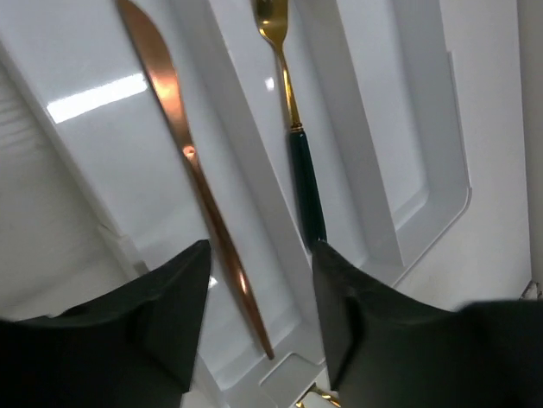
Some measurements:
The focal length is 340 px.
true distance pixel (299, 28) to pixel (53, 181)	163 millimeters
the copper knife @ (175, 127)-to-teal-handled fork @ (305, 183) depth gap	50 millimeters
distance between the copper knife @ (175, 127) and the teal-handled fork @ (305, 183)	88 millimeters
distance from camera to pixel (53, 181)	144 millimeters
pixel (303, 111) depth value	218 millimeters
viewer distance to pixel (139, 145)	160 millimeters
